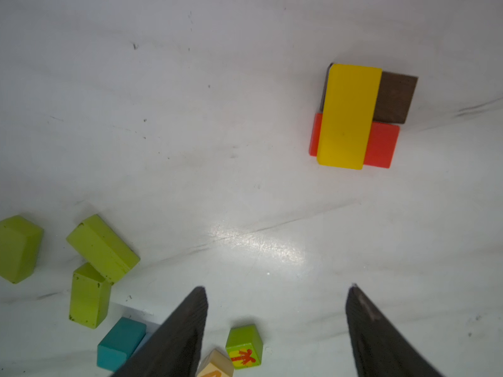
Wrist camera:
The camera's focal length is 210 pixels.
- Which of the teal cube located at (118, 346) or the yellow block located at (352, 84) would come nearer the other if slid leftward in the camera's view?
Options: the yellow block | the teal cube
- the yellow block
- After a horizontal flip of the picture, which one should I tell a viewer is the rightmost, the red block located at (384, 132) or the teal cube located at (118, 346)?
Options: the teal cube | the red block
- the teal cube
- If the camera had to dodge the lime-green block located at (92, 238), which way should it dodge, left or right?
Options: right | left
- right
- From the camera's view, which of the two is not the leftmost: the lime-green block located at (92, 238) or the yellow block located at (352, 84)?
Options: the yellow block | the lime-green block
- the yellow block
